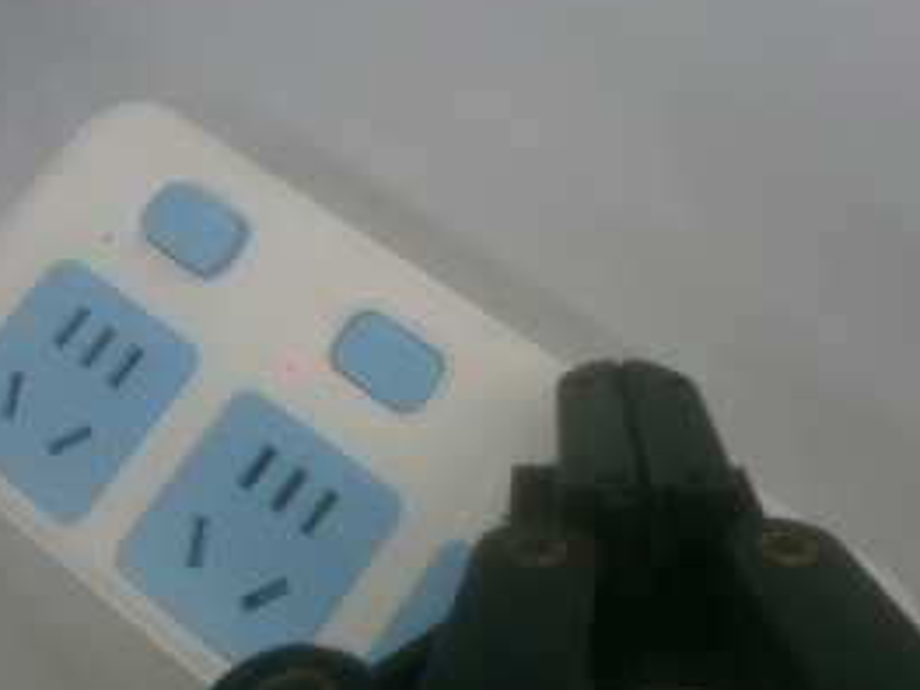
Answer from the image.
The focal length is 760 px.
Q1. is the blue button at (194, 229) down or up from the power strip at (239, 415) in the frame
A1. Up.

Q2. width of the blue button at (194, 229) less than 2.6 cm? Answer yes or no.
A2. Yes.

